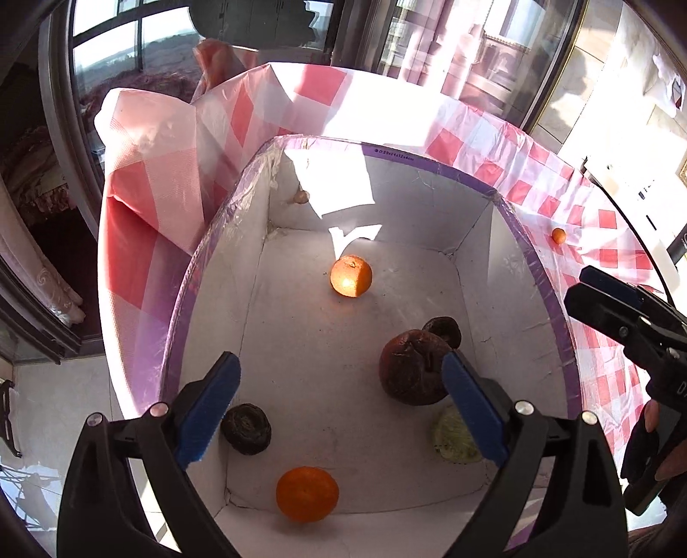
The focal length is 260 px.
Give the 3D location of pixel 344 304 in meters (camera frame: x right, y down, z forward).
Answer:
(0.002, 0.022, 0.264)

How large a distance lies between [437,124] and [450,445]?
1.365 feet

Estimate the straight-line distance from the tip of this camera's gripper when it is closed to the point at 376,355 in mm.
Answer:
119

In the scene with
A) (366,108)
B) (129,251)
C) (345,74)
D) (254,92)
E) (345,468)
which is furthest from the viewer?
(366,108)

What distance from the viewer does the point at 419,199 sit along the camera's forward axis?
0.895 feet

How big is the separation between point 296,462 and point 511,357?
213 millimetres

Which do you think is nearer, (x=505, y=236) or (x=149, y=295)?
(x=149, y=295)

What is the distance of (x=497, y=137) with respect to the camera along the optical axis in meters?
0.35

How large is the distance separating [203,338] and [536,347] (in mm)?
256

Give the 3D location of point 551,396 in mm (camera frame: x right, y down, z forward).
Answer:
(167, 91, 148)

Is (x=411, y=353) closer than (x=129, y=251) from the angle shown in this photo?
No

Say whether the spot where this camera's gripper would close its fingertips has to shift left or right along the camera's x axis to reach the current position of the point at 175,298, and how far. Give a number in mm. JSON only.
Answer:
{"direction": "left", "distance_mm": 91}

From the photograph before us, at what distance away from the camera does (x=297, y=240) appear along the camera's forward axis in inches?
11.62

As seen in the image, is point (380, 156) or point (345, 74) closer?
point (380, 156)

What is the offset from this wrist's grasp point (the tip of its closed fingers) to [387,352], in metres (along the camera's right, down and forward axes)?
(0.035, 0.020, 0.069)

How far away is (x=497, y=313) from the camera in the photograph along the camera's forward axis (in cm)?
24.0

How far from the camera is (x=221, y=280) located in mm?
162

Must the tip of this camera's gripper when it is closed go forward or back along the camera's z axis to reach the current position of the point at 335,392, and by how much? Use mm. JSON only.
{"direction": "forward", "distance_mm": 84}

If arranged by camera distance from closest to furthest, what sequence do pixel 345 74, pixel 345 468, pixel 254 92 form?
pixel 345 468 → pixel 254 92 → pixel 345 74

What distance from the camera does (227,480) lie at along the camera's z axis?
152 millimetres

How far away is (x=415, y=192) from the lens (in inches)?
10.49

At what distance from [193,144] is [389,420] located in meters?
0.25

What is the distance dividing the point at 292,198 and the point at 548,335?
0.28m

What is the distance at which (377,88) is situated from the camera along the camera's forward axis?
29.3 cm

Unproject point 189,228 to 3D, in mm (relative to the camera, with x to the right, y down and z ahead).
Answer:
(-85, -30, 128)

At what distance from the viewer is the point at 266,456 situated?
0.17m

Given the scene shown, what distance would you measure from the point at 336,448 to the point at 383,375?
74 mm
